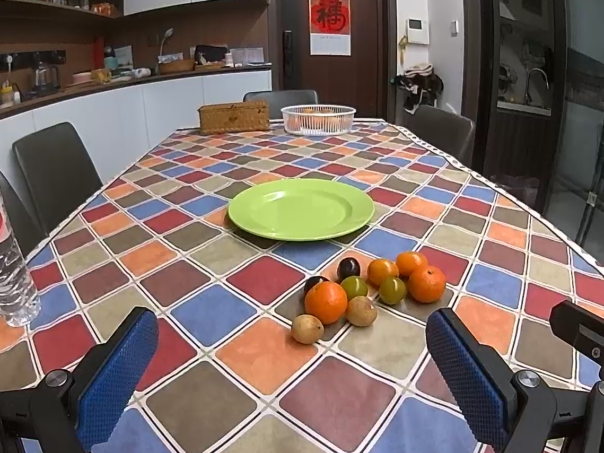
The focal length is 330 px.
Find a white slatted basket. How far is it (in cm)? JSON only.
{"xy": [312, 121], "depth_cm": 102.3}
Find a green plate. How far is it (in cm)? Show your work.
Position in the image: (282, 209)
Edge pixels: (228, 209), (373, 209)
Size in the image = 373 − 228 = 145 px
Real size ≈ 21.9 cm
Distance from the camera = focal length × real size / size in the image = 330 × 21.9 / 145 = 49.8 cm
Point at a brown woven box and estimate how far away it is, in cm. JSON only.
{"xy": [247, 116], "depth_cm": 113.4}
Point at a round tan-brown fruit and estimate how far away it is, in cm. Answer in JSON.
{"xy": [306, 329], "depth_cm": 26.7}
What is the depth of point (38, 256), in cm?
40.5
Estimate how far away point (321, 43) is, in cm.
238.1
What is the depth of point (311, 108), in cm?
120.4
